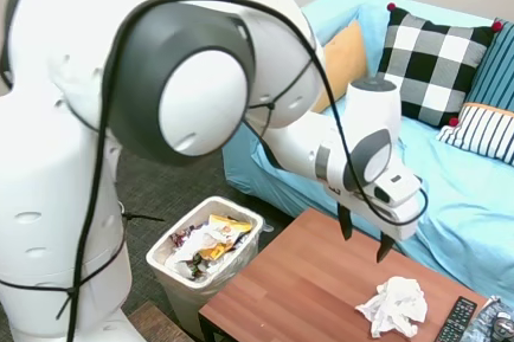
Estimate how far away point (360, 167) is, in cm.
63.9
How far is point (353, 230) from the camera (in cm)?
93.2
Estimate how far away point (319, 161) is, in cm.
65.9
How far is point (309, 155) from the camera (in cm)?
66.7
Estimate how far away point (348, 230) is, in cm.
92.1
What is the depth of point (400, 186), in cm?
73.7
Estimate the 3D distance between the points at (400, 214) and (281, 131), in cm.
23.8
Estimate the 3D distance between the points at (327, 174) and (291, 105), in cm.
21.6
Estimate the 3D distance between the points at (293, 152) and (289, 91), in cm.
24.3
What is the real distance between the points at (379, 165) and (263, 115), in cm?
26.2
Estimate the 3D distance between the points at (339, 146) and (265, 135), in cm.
10.4
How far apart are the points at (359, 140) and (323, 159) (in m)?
0.055
